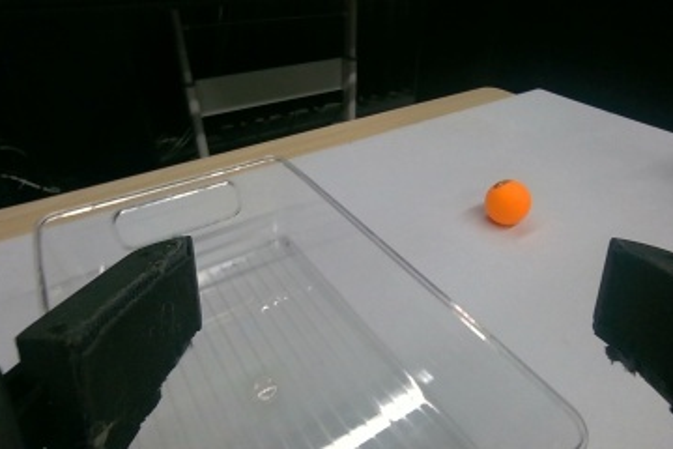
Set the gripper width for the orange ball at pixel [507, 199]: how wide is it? Somewhere near 1.5 inches.
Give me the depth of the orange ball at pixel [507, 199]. Around 14.1 inches.
